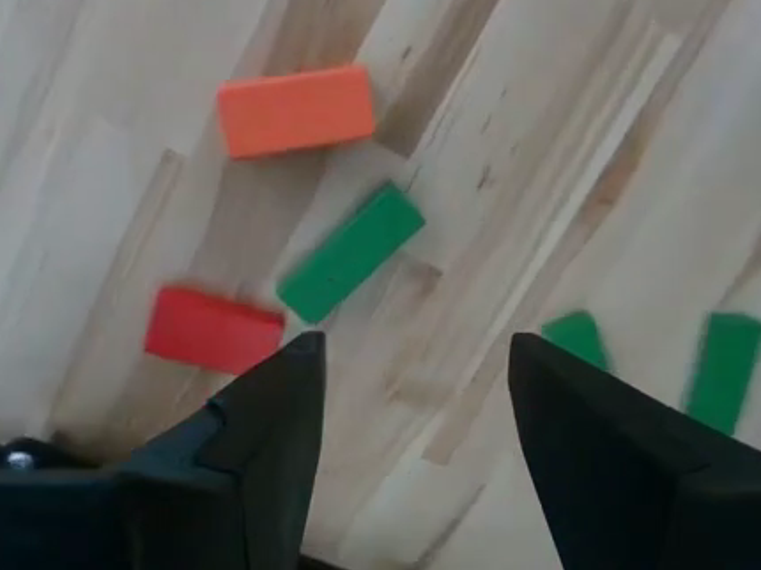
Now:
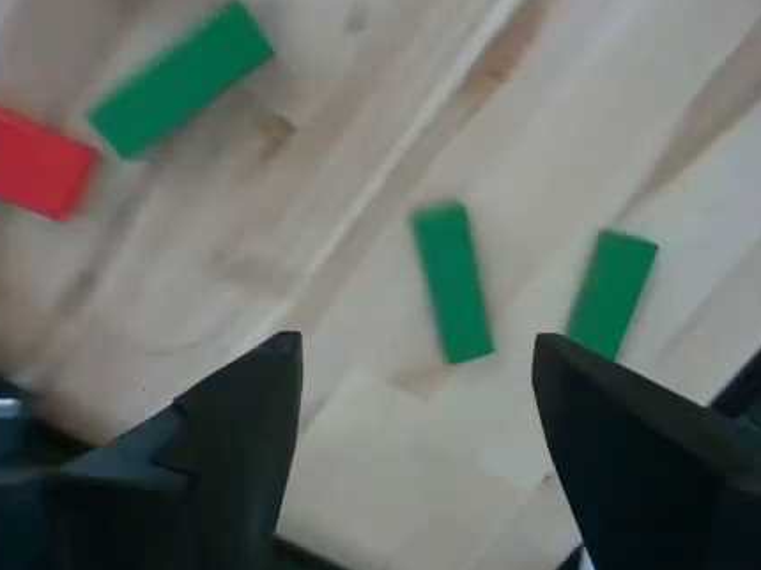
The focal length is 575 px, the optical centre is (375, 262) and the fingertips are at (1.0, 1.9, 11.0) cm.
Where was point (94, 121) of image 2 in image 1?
[282, 296]
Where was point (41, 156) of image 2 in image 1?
[238, 330]
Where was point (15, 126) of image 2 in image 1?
[219, 311]
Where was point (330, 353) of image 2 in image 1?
[482, 449]
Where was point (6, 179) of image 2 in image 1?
[211, 352]
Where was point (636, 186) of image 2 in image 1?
[737, 273]
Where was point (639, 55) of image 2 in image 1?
[730, 165]
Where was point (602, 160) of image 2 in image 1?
[705, 255]
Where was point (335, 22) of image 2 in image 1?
[469, 183]
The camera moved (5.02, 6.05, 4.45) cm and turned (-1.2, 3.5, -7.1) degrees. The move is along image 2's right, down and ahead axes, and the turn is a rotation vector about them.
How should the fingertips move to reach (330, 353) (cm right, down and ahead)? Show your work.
Match in image 1: (482, 449)
Lens distortion: small
Corrected for the turn = (482, 449) rotated by (1.2, -3.5, 7.1) degrees = (423, 444)
Disparity in x = 423 - 330 = 93 px
Pixels from centre = 423 - 375 = 48 px
Depth = (focal length * move right - pixels from centre * move ahead) / disparity = (575 * 5.02 - 48 * 4.45) / 93 = (2886.5 - 213.6) / 93 = 2672.9 / 93 = 28.7 cm
Right of the camera = (x - centre x) * depth / focal length = (330 - 375) * 28.7 / 575 = -2.2 cm
Down from the camera = (y - centre y) * depth / focal length = (353 - 262) * 28.7 / 575 = 4.5 cm
Offset = (right, down, depth) - fingertips = (-2.2, 4.5, 28.7) - (1.0, 1.9, 11.0) = (-3.2, 2.6, 17.7) cm
Would the fingertips close on that exact spot? no
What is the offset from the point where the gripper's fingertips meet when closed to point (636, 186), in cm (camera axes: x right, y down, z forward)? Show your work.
Match in image 1: (737, 273)
Lens distortion: small
Corrected for the turn = (737, 273) rotated by (1.2, -3.5, 7.1) degrees = (686, 302)
Disparity in y = 302 - 186 = 116 px
Pixels from centre = 302 - 262 = 40 px
Depth = (focal length * move down - pixels from centre * move ahead) / disparity = (575 * 6.05 - 40 * 4.45) / 116 = (3478.75 - 178) / 116 = 3300.75 / 116 = 28.5 cm
Right of the camera = (x - centre x) * depth / focal length = (636 - 375) * 28.5 / 575 = 12.9 cm
Down from the camera = (y - centre y) * depth / focal length = (186 - 262) * 28.5 / 575 = -3.8 cm
Offset = (right, down, depth) - fingertips = (12.9, -3.8, 28.5) - (1.0, 1.9, 11.0) = (11.9, -5.7, 17.5) cm
Would the fingertips close on that exact spot? no
